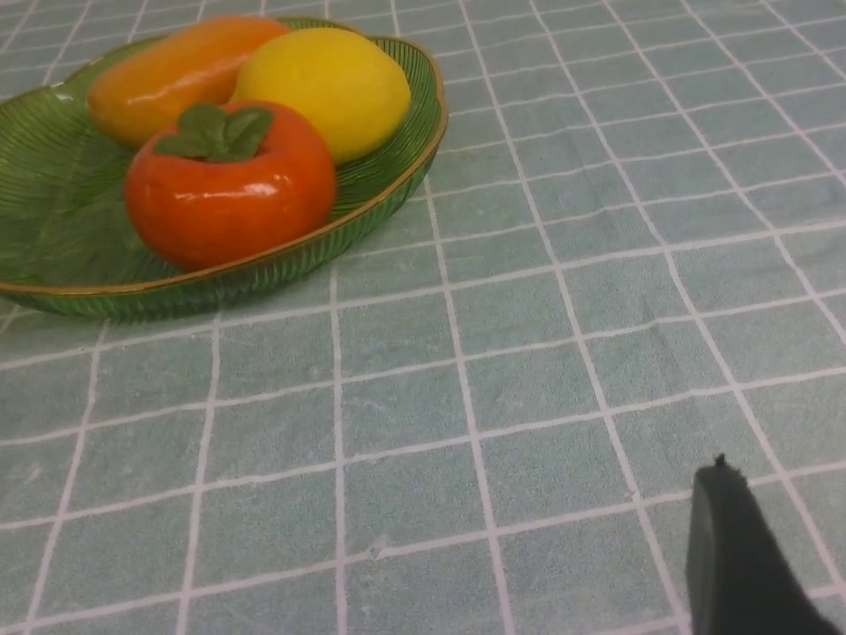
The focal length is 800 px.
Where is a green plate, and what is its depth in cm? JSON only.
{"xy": [21, 212], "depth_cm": 40.4}
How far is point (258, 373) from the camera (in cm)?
31.3
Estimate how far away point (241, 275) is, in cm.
31.5
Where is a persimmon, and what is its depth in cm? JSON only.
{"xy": [230, 186], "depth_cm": 31.4}
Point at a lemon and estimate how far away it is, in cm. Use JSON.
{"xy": [321, 79], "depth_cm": 37.3}
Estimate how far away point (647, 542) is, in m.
0.24
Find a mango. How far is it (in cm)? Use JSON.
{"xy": [171, 67], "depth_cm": 41.4}
